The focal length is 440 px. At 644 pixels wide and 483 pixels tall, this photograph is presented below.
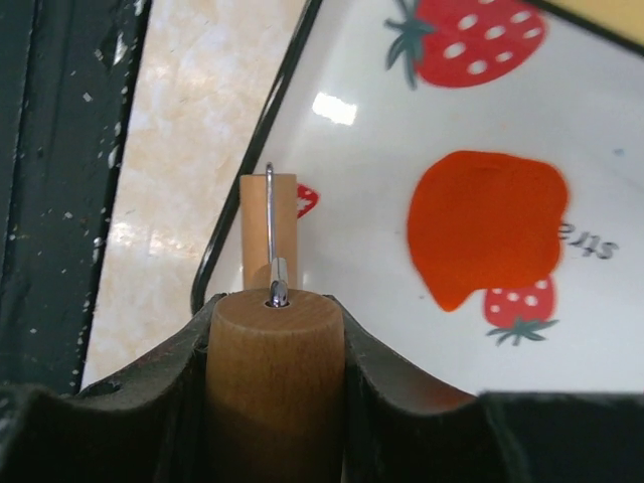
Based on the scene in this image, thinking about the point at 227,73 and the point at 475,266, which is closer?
the point at 227,73

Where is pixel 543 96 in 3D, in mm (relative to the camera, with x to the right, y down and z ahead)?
(129, -85, 264)

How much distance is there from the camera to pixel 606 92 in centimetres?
26.4

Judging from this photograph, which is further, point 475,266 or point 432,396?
point 475,266

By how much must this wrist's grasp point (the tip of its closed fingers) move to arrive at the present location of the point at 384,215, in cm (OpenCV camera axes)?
(5.4, -3.8, 13.1)

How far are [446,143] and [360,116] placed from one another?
0.05m

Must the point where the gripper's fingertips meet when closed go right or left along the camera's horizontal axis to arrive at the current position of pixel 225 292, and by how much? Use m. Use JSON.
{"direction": "left", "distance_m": 0.050}

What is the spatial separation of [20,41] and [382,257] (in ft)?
0.86

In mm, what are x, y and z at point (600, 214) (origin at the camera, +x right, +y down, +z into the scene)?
(171, -16, 280)

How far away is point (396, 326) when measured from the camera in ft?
0.97

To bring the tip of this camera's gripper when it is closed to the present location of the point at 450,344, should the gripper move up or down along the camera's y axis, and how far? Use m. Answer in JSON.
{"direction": "down", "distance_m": 0.048}

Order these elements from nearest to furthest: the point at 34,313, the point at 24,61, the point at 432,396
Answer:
the point at 432,396, the point at 24,61, the point at 34,313

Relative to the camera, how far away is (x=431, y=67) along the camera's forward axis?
26.0 cm

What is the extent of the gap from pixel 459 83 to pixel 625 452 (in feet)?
0.85

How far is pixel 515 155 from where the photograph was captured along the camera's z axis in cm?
27.1

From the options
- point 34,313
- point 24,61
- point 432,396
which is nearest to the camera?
point 432,396

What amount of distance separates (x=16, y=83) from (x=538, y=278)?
35.3 cm

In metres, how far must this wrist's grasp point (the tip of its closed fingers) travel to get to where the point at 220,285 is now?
0.15

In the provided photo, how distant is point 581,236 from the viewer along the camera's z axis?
28.3cm

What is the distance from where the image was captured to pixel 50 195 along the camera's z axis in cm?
27.4

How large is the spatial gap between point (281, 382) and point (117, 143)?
0.774ft

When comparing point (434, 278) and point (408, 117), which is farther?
point (434, 278)

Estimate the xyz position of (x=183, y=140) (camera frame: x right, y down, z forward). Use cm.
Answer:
(-8.8, -6.4, 27.0)

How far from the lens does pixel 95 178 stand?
273 millimetres

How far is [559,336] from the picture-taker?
29.8 centimetres

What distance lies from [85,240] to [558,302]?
316 mm

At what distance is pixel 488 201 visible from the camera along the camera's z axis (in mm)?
277
